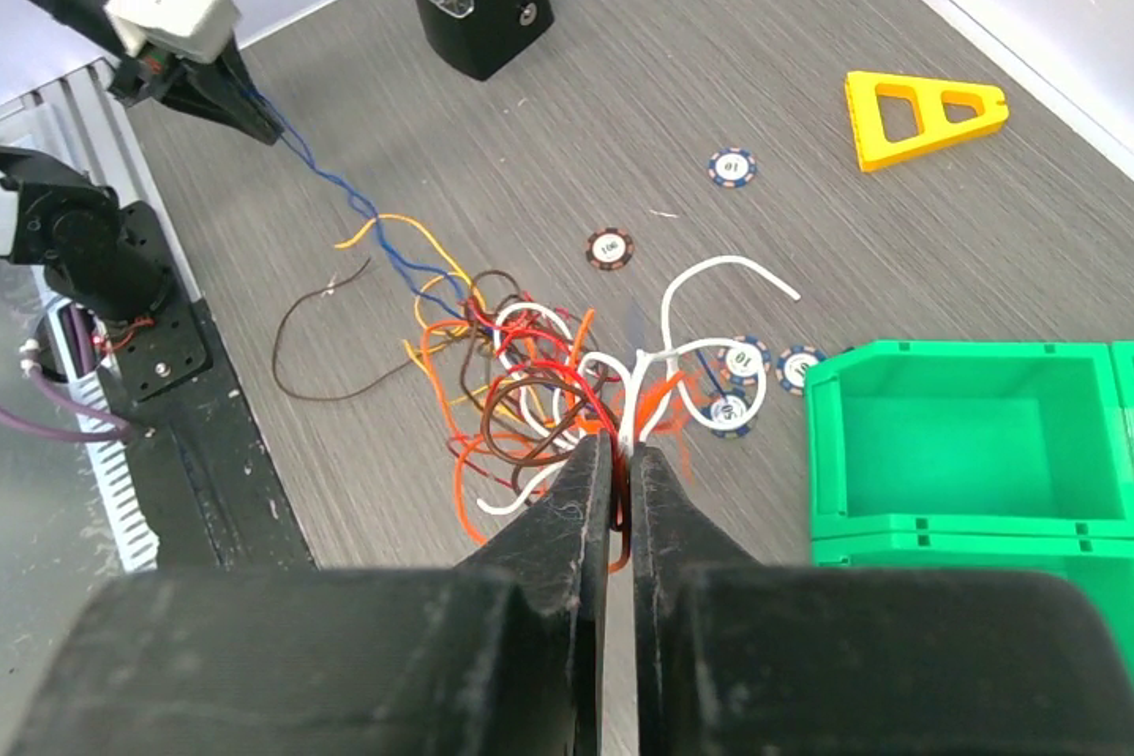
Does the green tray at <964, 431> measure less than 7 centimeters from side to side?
nope
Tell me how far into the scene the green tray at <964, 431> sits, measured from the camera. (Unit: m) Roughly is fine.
Roughly 0.49 meters.
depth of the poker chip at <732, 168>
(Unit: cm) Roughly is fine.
Maybe 59 centimeters.
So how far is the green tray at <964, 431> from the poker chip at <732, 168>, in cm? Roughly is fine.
Around 29 centimeters, point to point.
